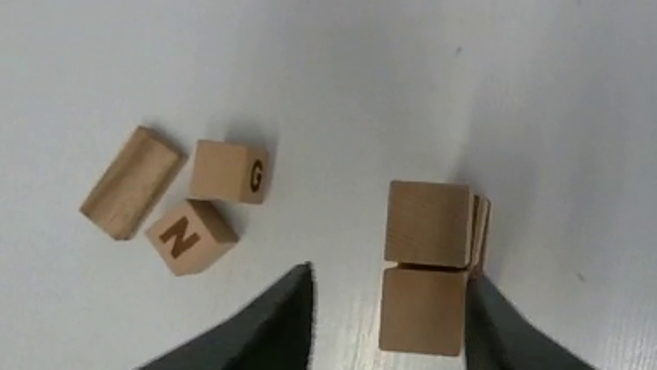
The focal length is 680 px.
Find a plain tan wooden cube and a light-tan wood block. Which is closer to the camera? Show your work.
Plain tan wooden cube: at (420, 298), depth ≈ 24.5 cm
Light-tan wood block: at (194, 236), depth ≈ 35.1 cm
Compare the depths: 24.5 < 35.1
Answer: plain tan wooden cube
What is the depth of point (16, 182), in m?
0.400
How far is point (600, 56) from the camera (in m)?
0.357
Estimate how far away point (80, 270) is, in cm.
39.1
